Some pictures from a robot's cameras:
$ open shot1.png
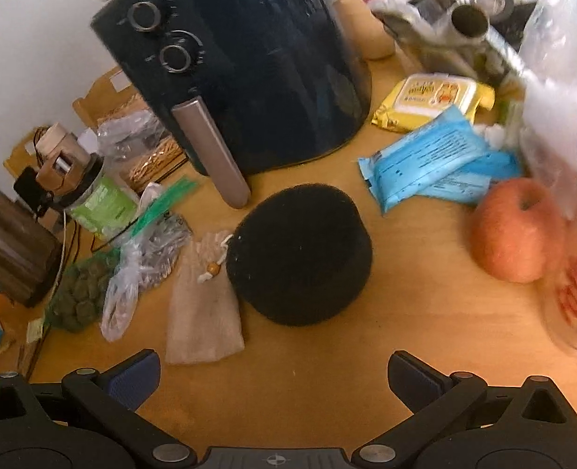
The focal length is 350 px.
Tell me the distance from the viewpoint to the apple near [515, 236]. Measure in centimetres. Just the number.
19.8
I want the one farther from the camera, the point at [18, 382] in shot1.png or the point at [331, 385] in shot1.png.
point at [331, 385] in shot1.png
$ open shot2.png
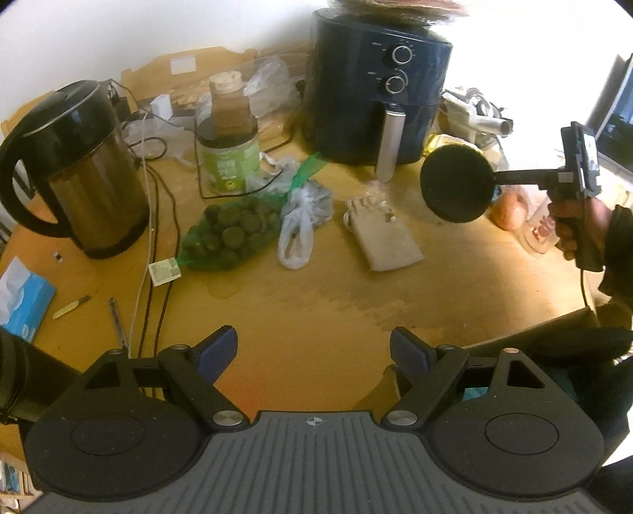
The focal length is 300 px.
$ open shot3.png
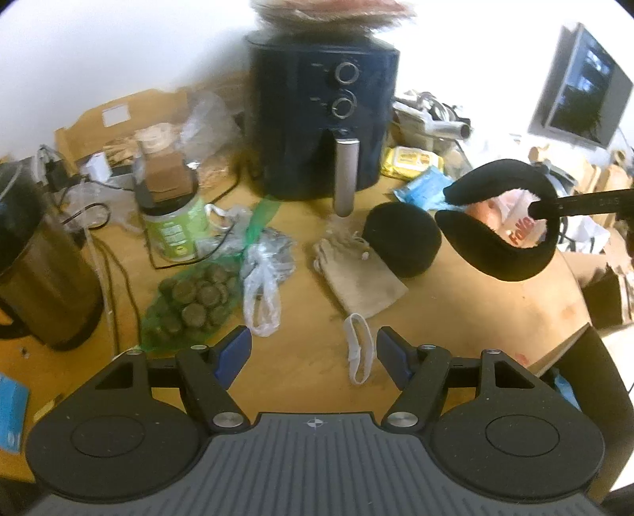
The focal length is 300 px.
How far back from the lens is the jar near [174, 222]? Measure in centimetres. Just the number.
35.4
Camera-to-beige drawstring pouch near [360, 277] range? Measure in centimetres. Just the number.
39.3
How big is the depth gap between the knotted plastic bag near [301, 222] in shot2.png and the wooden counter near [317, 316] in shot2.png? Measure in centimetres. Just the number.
5.7
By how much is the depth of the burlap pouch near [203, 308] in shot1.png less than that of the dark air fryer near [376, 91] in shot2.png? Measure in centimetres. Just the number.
8.7
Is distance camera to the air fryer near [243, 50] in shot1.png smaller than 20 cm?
nope
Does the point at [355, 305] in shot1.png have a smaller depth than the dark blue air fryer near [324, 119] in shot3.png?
yep
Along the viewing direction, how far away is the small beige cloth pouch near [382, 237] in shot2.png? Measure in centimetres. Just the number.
41.7
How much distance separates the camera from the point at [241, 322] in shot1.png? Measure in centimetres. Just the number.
30.7
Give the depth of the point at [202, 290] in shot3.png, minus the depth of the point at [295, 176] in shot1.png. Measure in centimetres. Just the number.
-6.0
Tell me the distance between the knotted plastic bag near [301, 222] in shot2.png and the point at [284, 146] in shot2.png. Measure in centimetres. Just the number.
22.6
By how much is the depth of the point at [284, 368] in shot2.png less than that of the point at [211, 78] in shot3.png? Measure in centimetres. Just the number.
26.3
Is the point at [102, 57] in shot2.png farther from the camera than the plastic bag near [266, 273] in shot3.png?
yep
